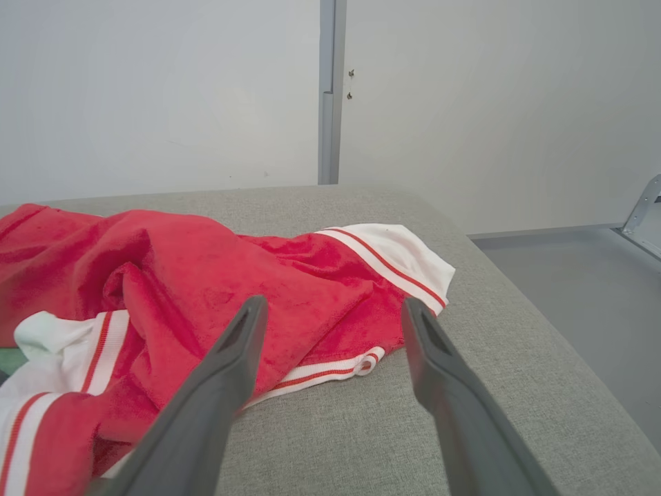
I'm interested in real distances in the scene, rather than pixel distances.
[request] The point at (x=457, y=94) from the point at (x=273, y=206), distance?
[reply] 471mm
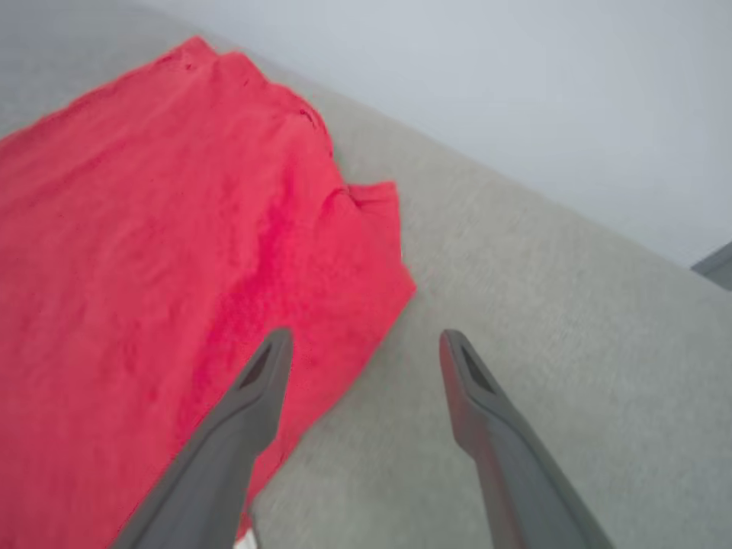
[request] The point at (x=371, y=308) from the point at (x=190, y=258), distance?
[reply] 128mm
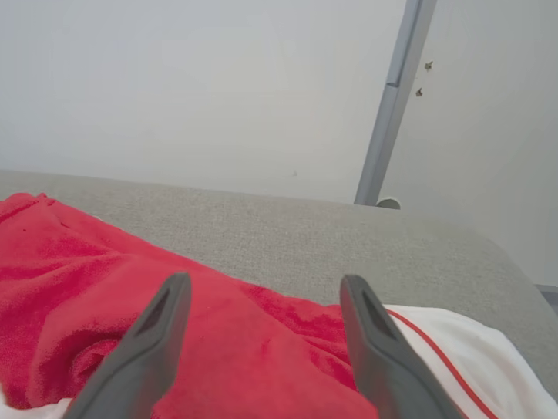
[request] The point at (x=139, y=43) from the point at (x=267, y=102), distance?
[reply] 184mm
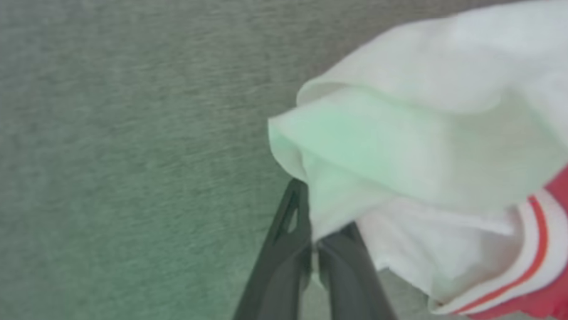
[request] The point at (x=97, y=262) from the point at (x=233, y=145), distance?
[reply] 55mm
